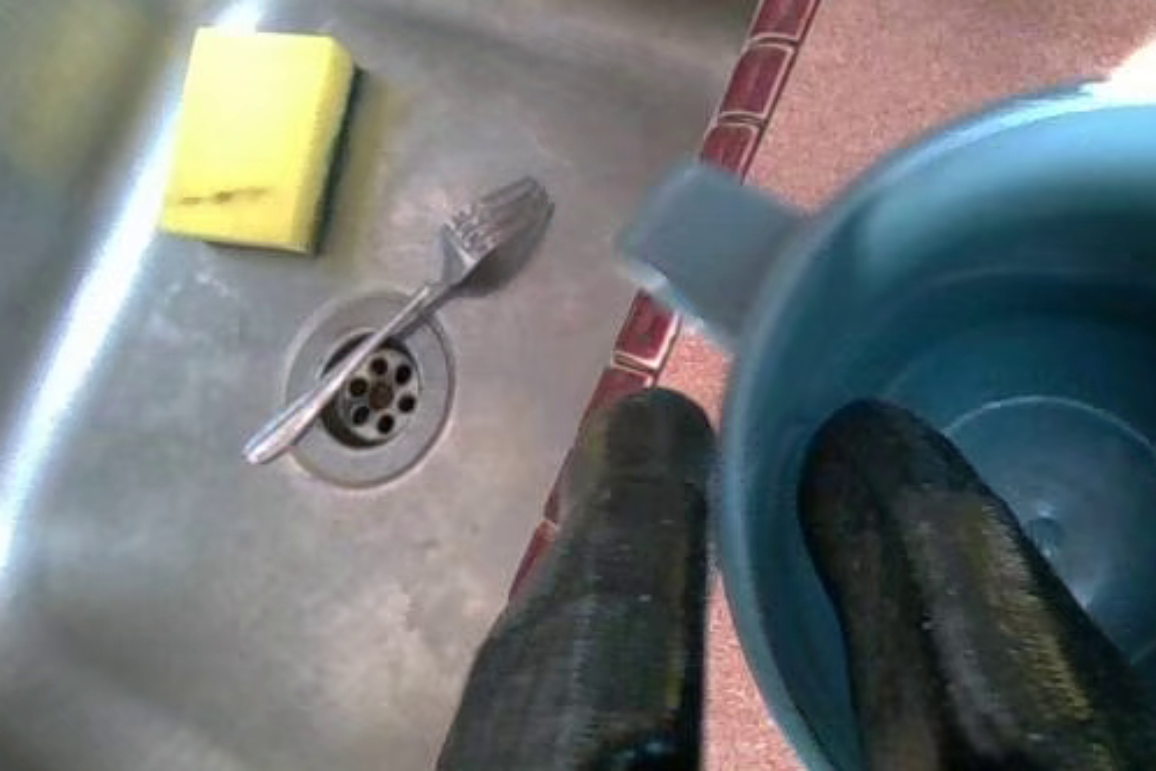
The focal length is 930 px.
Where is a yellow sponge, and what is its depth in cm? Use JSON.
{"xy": [263, 94], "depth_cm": 40.9}
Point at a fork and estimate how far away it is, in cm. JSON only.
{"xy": [511, 210], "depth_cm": 39.6}
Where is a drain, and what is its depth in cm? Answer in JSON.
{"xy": [384, 423], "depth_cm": 39.9}
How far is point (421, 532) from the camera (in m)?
0.384
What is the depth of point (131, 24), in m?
0.398
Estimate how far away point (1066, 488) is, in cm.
14.3
